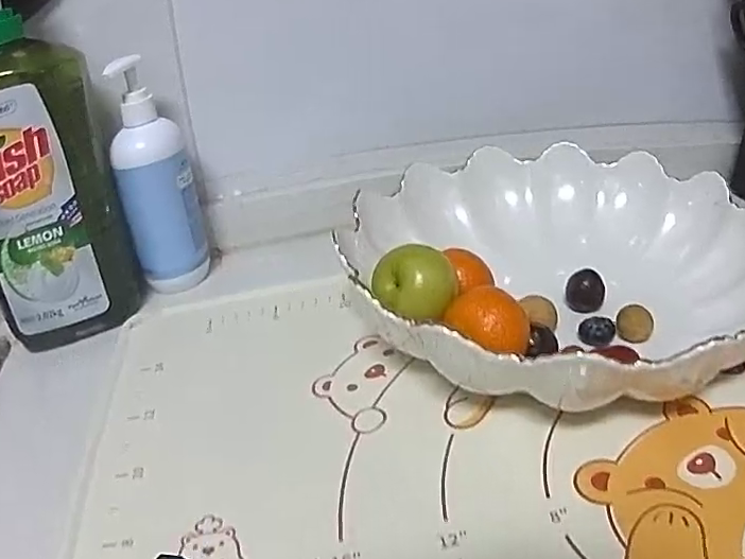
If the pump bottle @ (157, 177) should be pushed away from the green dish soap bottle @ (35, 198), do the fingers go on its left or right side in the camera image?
left
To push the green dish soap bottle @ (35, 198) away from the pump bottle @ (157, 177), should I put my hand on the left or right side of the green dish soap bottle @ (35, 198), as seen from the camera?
right
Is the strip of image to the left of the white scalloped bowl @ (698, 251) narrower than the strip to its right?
no
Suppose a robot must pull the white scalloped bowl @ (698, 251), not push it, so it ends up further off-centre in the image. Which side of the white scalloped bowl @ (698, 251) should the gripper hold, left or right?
right
